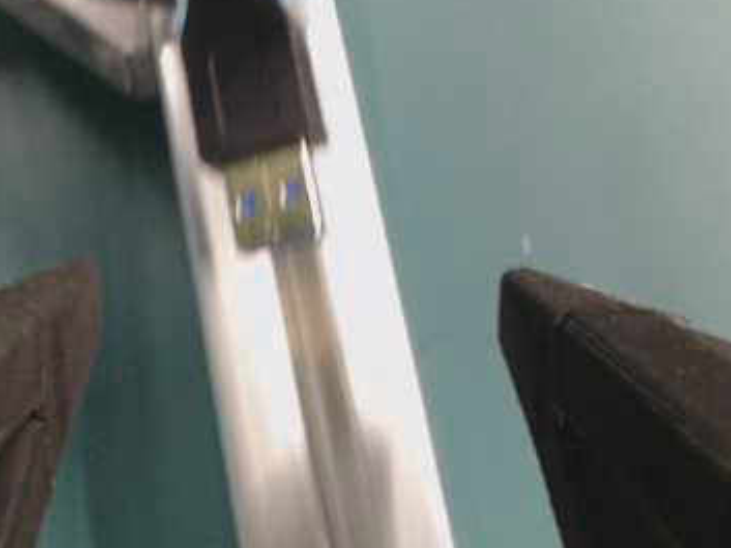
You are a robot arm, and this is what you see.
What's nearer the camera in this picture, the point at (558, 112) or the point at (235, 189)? The point at (235, 189).
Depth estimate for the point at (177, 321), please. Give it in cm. About 21.9 cm.
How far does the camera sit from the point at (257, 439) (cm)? About 18.9 cm.
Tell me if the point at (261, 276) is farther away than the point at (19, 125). No.
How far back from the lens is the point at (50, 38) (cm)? About 22.4 cm.
